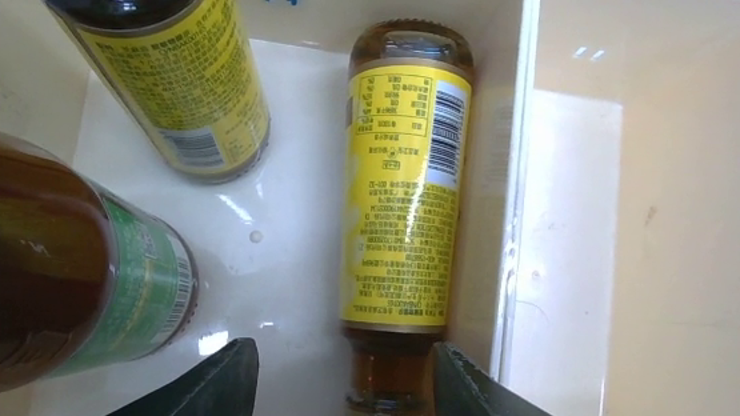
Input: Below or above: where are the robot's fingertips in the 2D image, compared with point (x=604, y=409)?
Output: In the 2D image, the robot's fingertips are above point (x=604, y=409).
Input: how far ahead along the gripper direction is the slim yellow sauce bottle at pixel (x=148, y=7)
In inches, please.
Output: 0.8 inches from the fingertips.
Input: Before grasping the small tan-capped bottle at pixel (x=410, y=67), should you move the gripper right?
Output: yes
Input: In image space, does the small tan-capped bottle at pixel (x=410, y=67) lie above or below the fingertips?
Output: In the picture, the small tan-capped bottle at pixel (x=410, y=67) is above the fingertips.
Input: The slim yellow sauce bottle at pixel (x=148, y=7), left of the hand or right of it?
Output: Left, I think.
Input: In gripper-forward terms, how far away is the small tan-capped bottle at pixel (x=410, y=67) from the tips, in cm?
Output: 7.3 centimetres along the approach axis.
